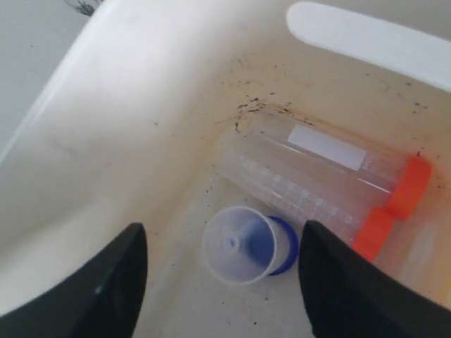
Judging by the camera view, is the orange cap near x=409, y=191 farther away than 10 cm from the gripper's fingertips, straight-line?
yes

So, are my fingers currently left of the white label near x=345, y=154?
yes

